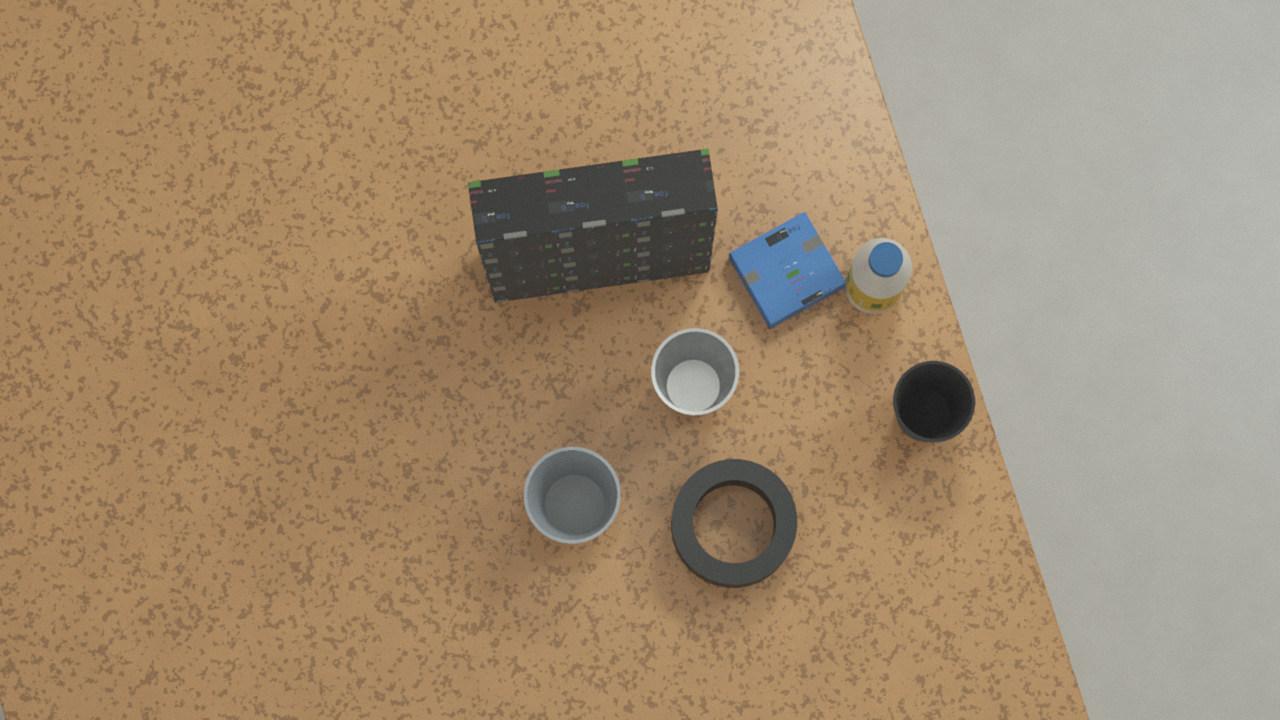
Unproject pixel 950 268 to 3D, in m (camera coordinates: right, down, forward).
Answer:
(0.376, -0.111, 3.252)

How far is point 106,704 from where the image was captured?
2.469m

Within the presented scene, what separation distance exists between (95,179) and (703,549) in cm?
67.6

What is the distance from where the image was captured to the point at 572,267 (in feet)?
7.899

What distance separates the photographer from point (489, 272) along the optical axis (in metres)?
2.375

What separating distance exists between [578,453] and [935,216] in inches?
38.13

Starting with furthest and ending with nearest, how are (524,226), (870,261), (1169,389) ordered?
1. (1169,389)
2. (870,261)
3. (524,226)

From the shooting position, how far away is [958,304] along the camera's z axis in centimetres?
324.5

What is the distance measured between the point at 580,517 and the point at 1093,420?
94.9cm

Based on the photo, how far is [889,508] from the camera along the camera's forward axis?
2.496 m

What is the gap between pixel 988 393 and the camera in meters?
3.228

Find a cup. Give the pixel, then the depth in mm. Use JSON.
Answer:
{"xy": [933, 401], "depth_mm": 2507}

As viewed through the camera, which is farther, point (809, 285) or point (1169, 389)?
point (1169, 389)

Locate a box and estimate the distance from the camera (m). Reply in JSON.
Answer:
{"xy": [595, 225], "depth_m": 2.245}

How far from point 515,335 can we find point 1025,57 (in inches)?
40.57

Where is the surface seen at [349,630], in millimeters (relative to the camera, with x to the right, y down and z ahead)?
(-268, 250, 2479)

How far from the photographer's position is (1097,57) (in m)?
3.292

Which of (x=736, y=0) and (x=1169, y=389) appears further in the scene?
(x=1169, y=389)

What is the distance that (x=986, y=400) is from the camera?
3.227m
